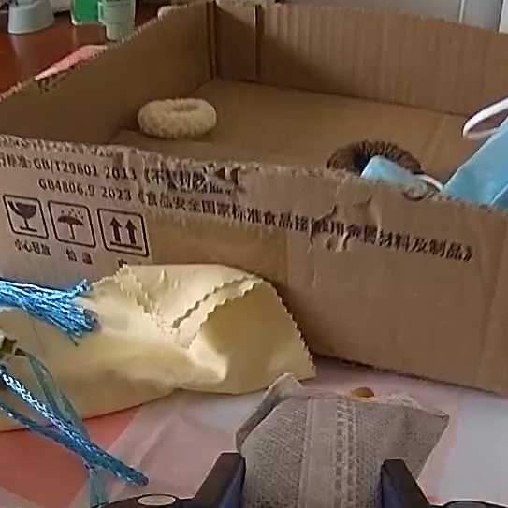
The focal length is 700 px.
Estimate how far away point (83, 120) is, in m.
0.35
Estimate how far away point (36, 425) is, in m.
0.22
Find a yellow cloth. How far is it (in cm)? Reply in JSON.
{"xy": [173, 326], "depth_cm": 24.2}
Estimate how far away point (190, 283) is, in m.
0.24
